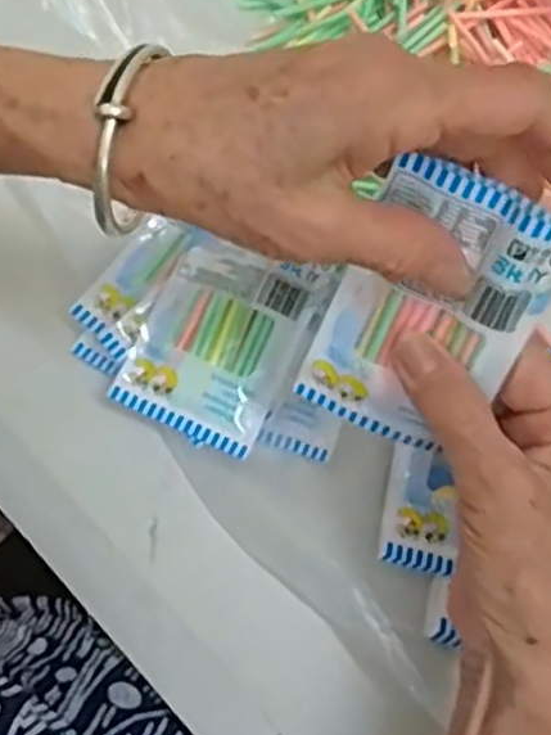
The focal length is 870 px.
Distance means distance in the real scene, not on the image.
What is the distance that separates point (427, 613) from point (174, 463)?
0.416ft

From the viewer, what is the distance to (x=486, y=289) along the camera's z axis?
0.272 metres

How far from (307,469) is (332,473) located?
0.036 feet

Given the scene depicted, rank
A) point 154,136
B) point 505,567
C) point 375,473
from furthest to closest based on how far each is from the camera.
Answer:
point 375,473 → point 505,567 → point 154,136

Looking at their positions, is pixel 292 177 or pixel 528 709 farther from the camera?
pixel 528 709

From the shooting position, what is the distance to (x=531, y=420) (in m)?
0.284

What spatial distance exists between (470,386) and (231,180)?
10.6 cm

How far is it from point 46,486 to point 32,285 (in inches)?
3.83

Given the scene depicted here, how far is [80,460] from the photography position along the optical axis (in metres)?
0.396

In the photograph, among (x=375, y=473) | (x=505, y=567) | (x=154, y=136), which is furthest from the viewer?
(x=375, y=473)

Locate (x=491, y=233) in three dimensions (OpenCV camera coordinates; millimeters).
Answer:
(67, -42, 266)

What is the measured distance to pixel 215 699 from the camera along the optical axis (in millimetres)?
365

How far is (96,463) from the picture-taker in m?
0.395

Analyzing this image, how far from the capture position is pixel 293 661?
1.197 ft

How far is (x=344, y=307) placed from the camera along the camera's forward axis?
0.968ft

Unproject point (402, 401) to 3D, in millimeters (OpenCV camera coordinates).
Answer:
(45, 12, 307)

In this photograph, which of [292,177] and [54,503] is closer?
[292,177]

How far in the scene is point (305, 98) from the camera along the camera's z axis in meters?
0.219

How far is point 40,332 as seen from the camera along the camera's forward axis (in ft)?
1.361

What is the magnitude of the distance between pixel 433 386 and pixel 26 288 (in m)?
0.226

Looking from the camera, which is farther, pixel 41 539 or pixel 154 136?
pixel 41 539

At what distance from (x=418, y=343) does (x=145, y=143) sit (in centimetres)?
11.6

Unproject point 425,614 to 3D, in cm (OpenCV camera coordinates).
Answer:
(6.1, 10.0, 35.7)
